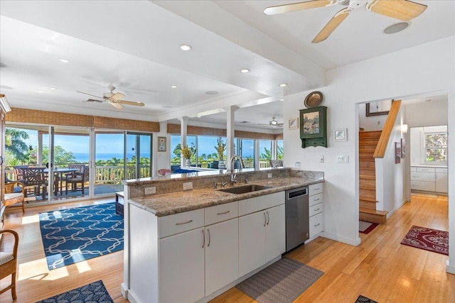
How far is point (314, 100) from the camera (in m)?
3.53
